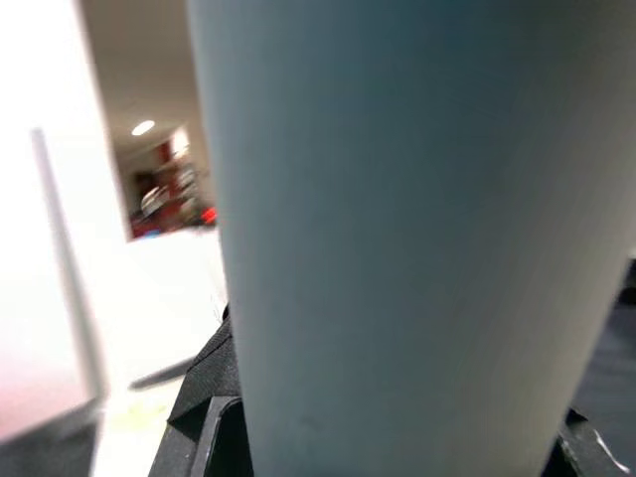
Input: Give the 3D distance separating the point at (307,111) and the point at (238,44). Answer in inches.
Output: 0.4 in.
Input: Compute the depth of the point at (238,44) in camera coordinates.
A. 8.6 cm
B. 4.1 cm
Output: B. 4.1 cm
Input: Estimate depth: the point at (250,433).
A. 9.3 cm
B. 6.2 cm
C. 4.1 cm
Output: B. 6.2 cm
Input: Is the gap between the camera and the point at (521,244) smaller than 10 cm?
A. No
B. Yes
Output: B. Yes
